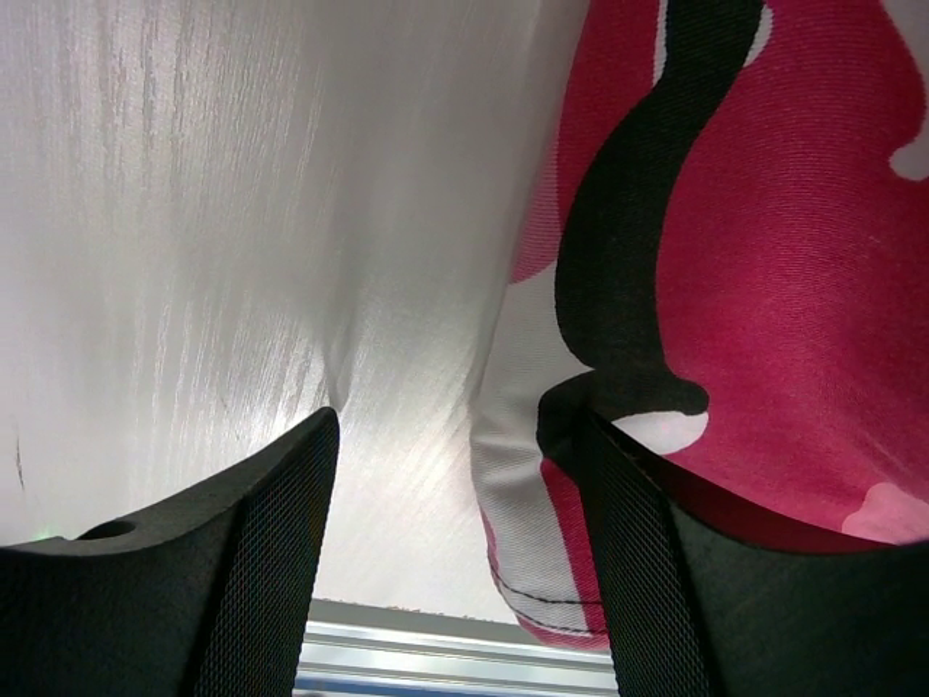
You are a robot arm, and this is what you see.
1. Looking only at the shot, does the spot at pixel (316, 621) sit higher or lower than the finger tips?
The spot at pixel (316, 621) is lower in the shot.
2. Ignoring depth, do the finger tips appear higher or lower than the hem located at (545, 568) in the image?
In the image, the finger tips appear higher than the hem located at (545, 568).
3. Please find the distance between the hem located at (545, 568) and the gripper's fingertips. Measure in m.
Around 0.055m to the hem located at (545, 568).
